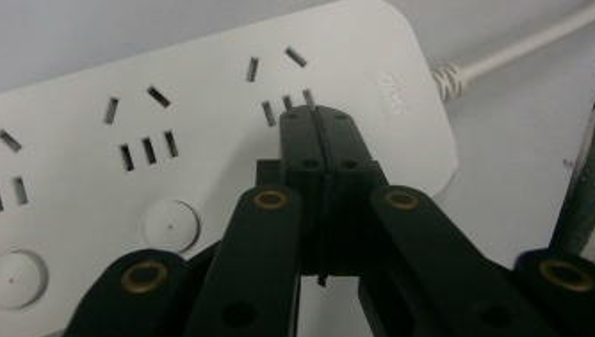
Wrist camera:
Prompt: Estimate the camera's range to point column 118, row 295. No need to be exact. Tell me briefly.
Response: 6 centimeters.

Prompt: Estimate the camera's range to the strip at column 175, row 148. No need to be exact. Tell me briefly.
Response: 11 centimeters.

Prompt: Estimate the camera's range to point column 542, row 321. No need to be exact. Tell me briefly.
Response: 5 centimeters.

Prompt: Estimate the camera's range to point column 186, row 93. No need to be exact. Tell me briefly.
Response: 11 centimeters.

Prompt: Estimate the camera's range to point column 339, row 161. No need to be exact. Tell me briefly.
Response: 8 centimeters.

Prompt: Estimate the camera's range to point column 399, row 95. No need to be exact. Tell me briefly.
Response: 12 centimeters.

